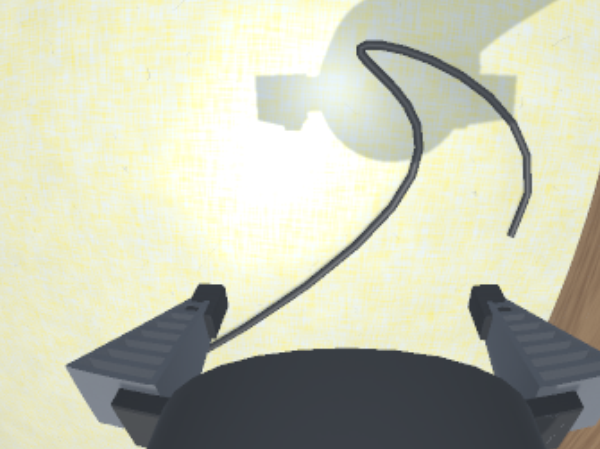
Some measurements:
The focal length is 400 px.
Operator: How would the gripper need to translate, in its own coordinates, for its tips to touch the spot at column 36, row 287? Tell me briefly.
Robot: 25.0 cm left, 9.4 cm down and 9.9 cm forward.
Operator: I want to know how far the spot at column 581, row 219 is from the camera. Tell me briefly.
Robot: Somewhere near 23.2 cm.
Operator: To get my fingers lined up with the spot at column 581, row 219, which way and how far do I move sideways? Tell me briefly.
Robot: From here, 15.9 cm right.
